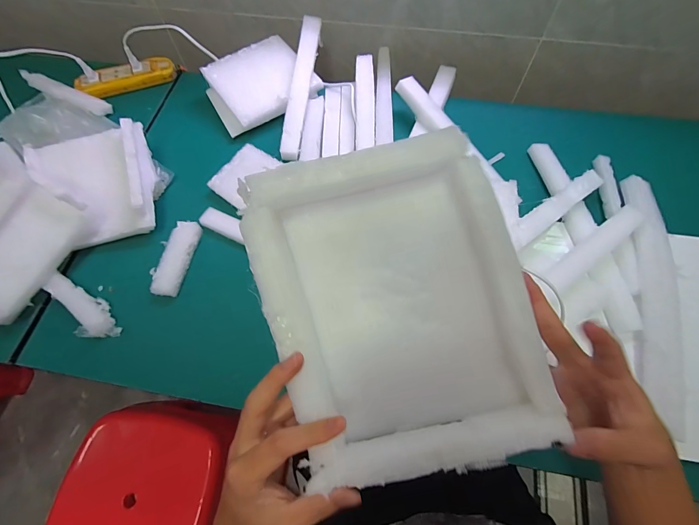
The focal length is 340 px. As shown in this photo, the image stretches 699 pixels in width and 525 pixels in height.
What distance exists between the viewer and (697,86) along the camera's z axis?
0.69 meters

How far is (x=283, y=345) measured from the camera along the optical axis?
9.35 inches

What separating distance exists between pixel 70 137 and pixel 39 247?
214 millimetres

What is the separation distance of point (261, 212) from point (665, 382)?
1.595 ft

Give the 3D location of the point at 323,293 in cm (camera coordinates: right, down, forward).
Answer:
(-2.0, 2.4, 26.3)

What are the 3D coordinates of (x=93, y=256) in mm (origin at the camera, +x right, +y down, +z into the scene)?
(-400, -9, 534)

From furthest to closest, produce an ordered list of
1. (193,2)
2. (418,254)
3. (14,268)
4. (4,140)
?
(193,2) > (4,140) > (14,268) > (418,254)

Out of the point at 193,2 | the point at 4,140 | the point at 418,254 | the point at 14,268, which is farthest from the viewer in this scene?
the point at 193,2

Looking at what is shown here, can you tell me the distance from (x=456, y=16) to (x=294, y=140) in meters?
0.41

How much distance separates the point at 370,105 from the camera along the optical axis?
0.60m

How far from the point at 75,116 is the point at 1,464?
1.28 m

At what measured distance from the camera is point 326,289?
26.3 centimetres

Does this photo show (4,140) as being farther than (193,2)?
No

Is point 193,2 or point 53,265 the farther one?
point 193,2

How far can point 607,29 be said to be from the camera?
0.66 m

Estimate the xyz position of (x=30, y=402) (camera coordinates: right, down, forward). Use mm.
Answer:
(-1114, 489, 1193)

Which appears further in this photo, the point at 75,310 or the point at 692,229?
the point at 692,229

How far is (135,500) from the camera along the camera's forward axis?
2.102 feet

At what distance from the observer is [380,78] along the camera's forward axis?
66.7cm

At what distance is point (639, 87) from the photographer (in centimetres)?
72.3

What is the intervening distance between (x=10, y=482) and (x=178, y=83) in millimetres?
1385

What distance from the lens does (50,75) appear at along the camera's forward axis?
0.65 metres

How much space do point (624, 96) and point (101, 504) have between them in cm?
132.5
